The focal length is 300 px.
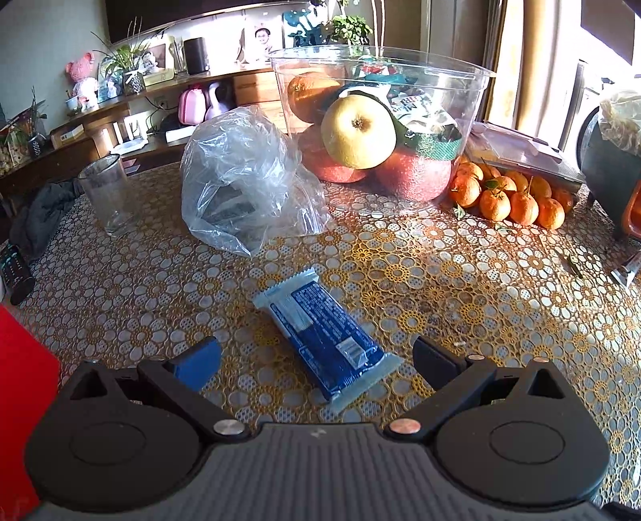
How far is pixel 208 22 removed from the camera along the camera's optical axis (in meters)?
1.12

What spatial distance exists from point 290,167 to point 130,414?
22.4 cm

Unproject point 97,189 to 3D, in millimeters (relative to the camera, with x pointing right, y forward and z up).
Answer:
(-229, 244, 80)

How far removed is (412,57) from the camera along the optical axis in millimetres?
301

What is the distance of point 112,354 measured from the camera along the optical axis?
0.589 ft

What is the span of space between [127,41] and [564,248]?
6.436 ft

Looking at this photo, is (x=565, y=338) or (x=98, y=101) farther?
(x=98, y=101)

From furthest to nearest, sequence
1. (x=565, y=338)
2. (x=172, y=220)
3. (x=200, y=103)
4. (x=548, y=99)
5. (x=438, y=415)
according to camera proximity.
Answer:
(x=200, y=103), (x=548, y=99), (x=172, y=220), (x=565, y=338), (x=438, y=415)

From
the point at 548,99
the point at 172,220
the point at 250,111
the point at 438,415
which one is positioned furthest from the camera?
the point at 548,99

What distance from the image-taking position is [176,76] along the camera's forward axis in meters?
1.29

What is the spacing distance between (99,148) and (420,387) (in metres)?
1.85

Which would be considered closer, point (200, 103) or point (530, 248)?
point (530, 248)

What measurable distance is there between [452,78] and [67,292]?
0.42 meters

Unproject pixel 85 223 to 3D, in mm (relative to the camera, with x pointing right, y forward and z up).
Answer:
(-304, 305, 57)

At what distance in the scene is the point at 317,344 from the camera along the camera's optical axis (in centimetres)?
17.2

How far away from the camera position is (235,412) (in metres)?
0.16

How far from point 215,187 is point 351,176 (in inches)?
5.93

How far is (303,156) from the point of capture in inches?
11.54

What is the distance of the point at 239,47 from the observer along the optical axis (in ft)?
4.18

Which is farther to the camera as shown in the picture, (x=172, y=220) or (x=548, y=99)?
(x=548, y=99)

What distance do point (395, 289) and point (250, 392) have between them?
0.12m

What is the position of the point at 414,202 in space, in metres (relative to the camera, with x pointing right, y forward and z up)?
(0.100, 0.294, 0.066)

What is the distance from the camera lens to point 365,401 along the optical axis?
0.16m
